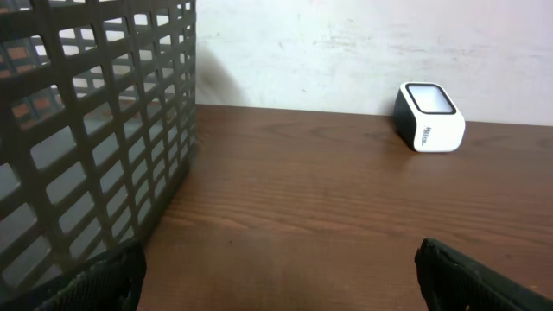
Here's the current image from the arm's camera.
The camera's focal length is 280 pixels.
Estimate the straight-line distance from the gripper tips to the white barcode scanner. In metres, please. No need to be exact. Answer in a sentence.
The Euclidean distance from the gripper fingertips to the white barcode scanner is 0.45 m.

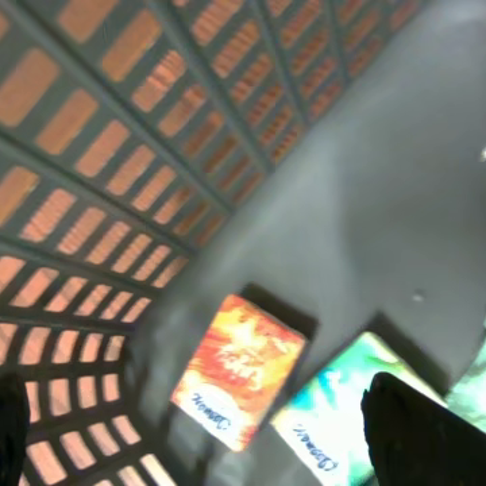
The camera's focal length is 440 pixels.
Estimate the straight-line distance from the gripper tips to the orange packet. In metres, please. No need to be exact. Answer in a sentence.
The Euclidean distance from the gripper fingertips to the orange packet is 0.16 m.

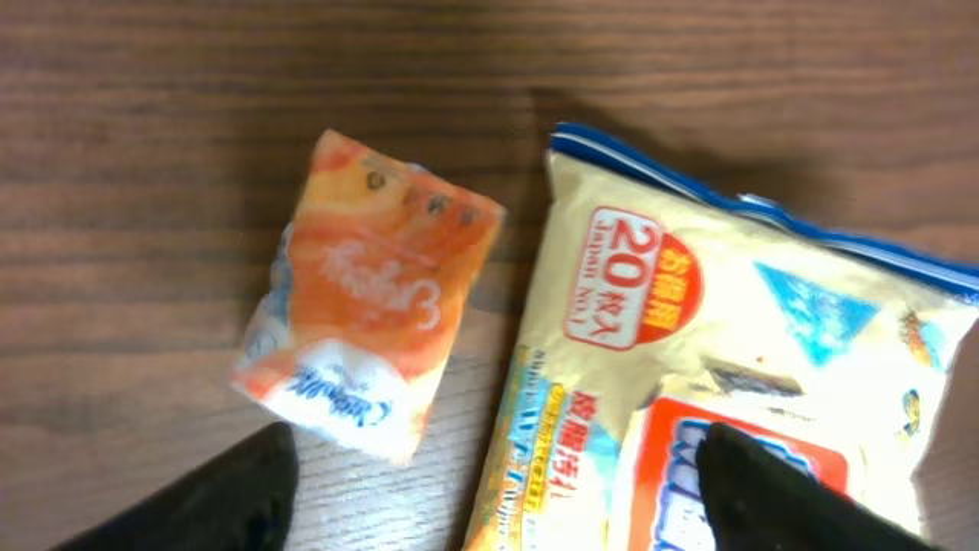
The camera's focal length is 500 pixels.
Estimate the straight-line distance from the gripper tips to the orange packet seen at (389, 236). In metres, please. No need to be exact. Answer in a sentence.
The Euclidean distance from the gripper fingertips to the orange packet is 0.06 m.

